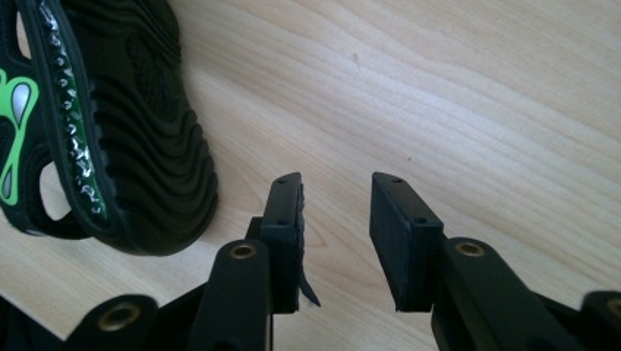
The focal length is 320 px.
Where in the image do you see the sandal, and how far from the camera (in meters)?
(139,132), 0.126 meters

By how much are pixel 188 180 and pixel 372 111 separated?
106mm

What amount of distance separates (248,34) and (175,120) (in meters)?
0.077

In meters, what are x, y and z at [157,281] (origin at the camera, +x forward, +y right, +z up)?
(0.175, -0.084, -0.059)

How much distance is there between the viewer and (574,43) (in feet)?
0.591

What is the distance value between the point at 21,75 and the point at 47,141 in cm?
2.7

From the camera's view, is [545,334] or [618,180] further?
[618,180]

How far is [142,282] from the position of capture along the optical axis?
17.6 cm

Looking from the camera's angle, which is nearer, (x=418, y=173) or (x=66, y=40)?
(x=66, y=40)

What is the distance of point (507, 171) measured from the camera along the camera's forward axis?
17.3cm

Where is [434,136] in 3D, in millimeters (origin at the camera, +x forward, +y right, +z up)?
(178, 69, 22)

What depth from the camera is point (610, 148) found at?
172 mm

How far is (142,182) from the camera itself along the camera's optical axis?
0.121m

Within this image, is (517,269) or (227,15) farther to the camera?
(227,15)

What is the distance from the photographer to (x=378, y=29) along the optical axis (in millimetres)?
188

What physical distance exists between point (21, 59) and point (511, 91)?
234mm

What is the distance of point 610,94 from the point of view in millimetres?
176

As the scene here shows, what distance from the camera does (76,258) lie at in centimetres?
17.9
